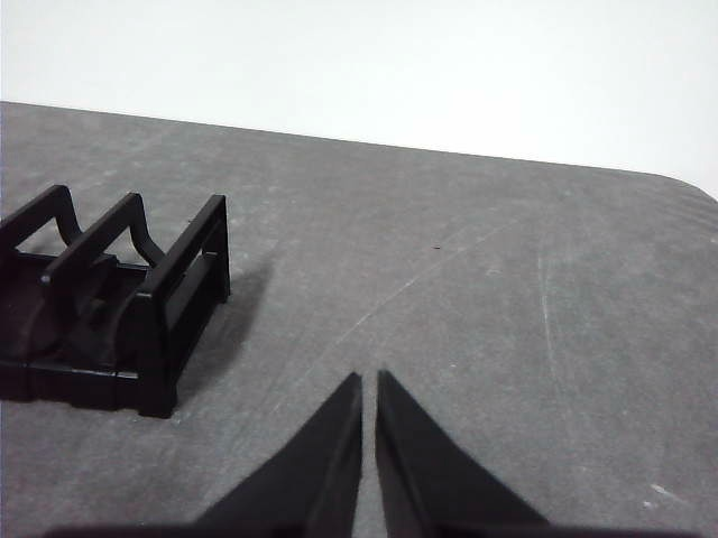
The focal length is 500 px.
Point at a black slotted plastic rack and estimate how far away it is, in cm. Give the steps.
Location: (103, 353)
Endpoints: (106, 409), (118, 202)
Size in pixels = sqrt((118 - 106)^2 + (409 - 202)^2) = 207 px
Physical size: about 12.0 cm
Distance from the camera = focal length * physical size / size in pixels = 500 * 12.0 / 207 = 29.0 cm
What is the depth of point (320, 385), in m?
0.300
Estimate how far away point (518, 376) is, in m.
0.326
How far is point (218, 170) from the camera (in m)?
0.564
